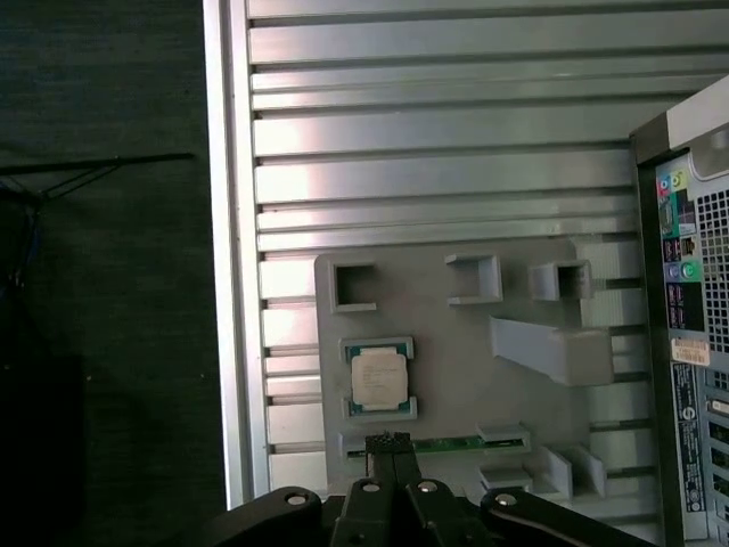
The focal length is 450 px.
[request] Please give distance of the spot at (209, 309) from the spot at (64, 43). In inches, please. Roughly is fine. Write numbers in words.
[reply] thirty-three inches
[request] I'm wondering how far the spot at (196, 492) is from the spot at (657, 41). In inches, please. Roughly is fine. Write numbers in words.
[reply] fifty-two inches
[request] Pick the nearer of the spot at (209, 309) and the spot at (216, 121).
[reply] the spot at (216, 121)
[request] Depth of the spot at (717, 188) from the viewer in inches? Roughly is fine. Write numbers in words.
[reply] twelve inches
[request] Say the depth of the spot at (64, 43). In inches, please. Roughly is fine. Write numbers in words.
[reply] forty-nine inches
